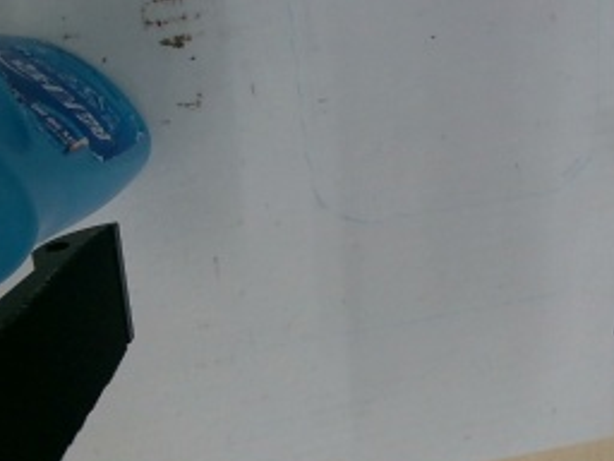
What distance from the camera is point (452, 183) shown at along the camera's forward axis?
317 mm

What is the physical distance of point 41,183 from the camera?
0.154 metres

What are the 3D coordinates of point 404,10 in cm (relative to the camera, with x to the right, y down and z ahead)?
(5.4, -12.2, 28.4)

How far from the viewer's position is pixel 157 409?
34.3 centimetres

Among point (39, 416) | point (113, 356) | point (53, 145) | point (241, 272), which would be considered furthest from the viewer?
point (241, 272)

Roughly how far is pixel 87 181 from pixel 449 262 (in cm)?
22.6

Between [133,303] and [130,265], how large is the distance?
2.5 cm

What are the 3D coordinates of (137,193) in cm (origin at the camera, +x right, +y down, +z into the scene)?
(-9.7, -2.2, 30.0)

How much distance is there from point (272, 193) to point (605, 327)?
9.80 inches

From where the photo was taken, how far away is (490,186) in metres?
0.320

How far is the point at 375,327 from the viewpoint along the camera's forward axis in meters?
0.340

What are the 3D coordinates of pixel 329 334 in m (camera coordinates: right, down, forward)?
(0.015, 0.067, 0.339)

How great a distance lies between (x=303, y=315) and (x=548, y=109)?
19.6 centimetres

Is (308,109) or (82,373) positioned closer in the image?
(82,373)

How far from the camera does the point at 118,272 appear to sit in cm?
10.1

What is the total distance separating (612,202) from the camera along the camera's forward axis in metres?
0.331

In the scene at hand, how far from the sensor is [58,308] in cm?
7.9

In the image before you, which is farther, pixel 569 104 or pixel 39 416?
pixel 569 104

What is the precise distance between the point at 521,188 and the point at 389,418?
7.01 inches

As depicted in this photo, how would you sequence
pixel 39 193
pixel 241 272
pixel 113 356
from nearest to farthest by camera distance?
pixel 113 356
pixel 39 193
pixel 241 272

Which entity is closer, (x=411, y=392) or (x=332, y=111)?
(x=332, y=111)

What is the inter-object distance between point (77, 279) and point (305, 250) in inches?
9.38

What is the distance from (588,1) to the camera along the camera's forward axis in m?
0.292
